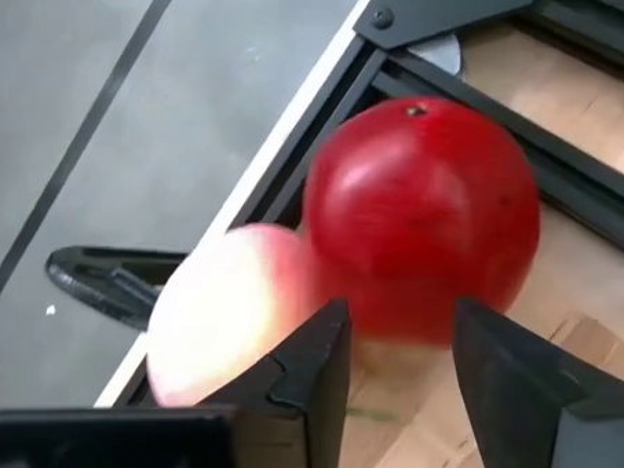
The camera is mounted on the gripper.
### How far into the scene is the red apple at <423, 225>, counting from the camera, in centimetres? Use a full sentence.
The depth of the red apple at <423, 225> is 11.9 cm.

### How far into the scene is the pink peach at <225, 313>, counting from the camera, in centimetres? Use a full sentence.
The depth of the pink peach at <225, 313> is 15.2 cm.

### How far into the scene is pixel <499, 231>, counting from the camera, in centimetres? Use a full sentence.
The depth of pixel <499, 231> is 12.0 cm.

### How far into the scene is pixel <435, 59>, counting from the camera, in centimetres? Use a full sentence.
The depth of pixel <435, 59> is 18.0 cm.

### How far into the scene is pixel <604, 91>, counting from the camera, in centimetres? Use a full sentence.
The depth of pixel <604, 91> is 15.8 cm.

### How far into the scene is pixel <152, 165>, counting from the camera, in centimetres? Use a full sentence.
The depth of pixel <152, 165> is 155.5 cm.

